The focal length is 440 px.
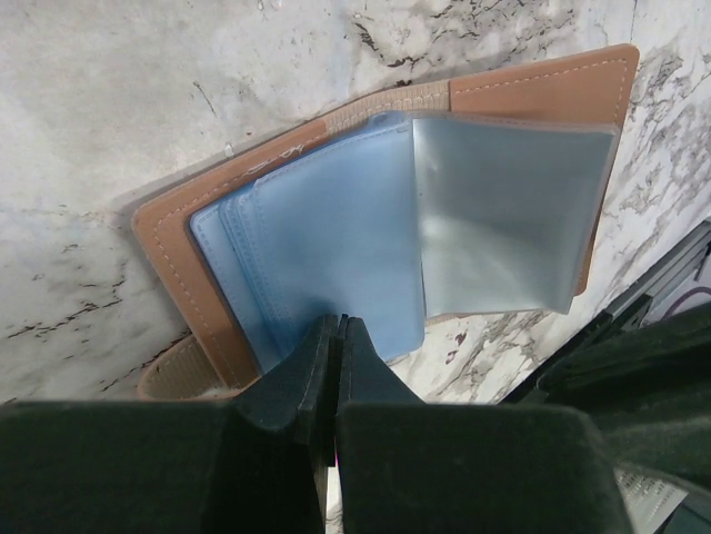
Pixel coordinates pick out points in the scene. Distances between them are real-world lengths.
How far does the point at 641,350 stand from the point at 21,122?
0.14m

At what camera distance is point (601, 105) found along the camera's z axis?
0.15m

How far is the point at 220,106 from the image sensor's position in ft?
0.35

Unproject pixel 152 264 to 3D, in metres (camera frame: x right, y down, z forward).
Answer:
(-0.051, -0.002, 0.107)

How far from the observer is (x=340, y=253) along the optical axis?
13.8 cm

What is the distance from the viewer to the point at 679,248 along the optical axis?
525 mm

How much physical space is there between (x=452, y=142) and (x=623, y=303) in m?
0.40

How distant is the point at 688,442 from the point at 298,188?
0.348ft

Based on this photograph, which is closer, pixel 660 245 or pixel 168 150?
pixel 168 150

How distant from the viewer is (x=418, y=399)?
0.08 m

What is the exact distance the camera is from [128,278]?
10.8 centimetres

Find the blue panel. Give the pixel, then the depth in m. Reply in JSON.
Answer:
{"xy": [322, 234], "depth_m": 0.130}

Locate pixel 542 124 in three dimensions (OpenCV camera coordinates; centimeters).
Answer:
(5.7, -4.6, 13.4)

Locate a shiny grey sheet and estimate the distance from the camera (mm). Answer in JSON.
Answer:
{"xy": [506, 211], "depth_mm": 152}

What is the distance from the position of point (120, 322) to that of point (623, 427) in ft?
0.39

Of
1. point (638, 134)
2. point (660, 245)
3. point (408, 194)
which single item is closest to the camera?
point (408, 194)

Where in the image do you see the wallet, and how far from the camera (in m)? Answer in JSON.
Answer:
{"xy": [522, 89], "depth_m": 0.137}

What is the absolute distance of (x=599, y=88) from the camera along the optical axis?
0.14 metres

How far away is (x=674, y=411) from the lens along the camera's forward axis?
0.284 ft

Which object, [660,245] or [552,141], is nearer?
[552,141]
